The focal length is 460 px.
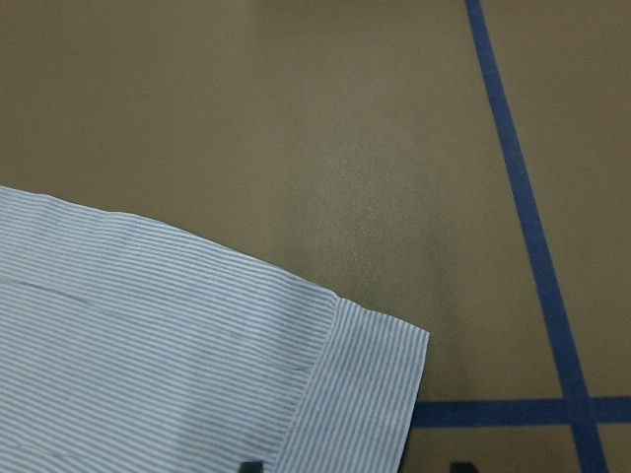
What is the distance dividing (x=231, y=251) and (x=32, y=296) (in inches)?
4.12

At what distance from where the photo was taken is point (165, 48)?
0.32 m

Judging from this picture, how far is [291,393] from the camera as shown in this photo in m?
0.20

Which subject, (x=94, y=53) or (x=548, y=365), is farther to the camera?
(x=94, y=53)

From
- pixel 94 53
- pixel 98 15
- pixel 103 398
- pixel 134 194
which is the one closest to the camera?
pixel 103 398

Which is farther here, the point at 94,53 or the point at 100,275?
the point at 94,53

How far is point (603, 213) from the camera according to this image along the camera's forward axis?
0.22 metres

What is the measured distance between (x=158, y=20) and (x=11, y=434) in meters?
0.28

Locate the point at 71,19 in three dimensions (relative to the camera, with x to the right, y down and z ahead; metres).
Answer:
(-0.188, -0.165, 0.347)

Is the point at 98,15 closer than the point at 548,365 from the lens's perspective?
No

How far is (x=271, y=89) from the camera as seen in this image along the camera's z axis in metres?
0.29

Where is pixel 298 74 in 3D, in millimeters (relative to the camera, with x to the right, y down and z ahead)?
(-12, -103, 291)

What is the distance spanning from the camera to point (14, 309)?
230mm

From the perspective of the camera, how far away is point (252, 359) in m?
0.20

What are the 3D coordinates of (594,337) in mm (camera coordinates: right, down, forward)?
(118, 44, 194)

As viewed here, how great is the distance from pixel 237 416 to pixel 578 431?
0.14 m

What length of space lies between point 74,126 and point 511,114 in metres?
0.27

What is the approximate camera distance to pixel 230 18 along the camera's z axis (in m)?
0.33

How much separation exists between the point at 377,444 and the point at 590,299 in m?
0.11

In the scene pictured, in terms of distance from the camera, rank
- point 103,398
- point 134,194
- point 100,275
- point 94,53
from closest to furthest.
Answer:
point 103,398, point 100,275, point 134,194, point 94,53

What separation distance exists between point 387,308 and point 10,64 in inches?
12.69

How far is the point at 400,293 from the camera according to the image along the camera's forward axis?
8.40 inches

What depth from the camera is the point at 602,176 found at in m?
0.23
